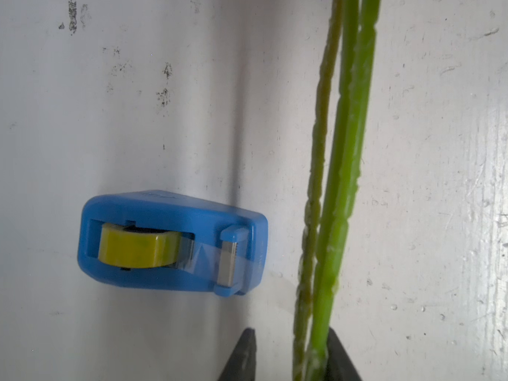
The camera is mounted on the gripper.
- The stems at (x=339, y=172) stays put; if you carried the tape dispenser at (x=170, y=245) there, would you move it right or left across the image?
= right
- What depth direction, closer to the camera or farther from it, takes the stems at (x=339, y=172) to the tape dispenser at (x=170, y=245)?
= farther
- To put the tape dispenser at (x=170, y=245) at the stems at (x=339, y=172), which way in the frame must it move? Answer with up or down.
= up
